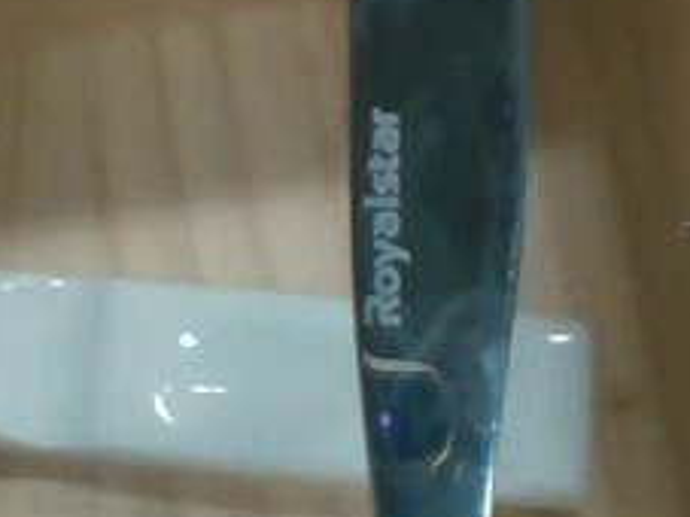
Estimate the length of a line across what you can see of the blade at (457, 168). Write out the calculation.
Physical span ~ 1.6 cm
Edge pixels: (354, 168), (524, 168)
Span in pixels = 524 - 354 = 170 px
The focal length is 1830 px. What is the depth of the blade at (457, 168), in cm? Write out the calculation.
Distance from the camera = focal length * physical span / span in pixels = 1830 * 1.6 / 170 = 17.2 cm
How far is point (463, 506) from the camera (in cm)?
17.5
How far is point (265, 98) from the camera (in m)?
0.331
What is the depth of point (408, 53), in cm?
17.0
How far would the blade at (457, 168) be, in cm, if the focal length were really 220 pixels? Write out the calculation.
Distance from the camera = focal length * physical span / span in pixels = 220 * 1.6 / 170 = 2.1 cm
